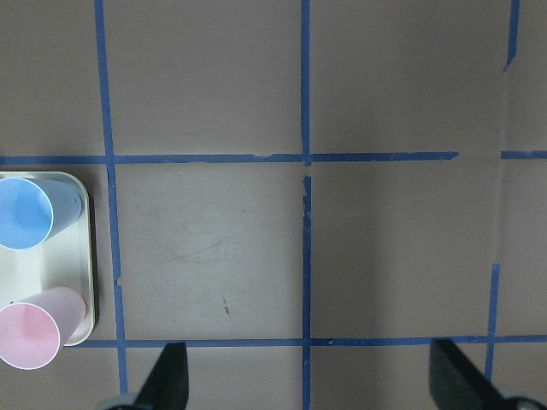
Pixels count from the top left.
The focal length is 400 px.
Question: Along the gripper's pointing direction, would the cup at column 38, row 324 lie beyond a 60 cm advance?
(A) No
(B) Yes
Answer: A

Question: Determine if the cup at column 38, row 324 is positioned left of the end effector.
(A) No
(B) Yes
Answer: B

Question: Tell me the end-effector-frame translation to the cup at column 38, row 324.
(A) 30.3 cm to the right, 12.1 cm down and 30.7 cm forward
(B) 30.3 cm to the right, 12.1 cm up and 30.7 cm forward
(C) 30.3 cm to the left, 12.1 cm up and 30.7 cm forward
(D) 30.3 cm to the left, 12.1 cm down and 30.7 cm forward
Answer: D

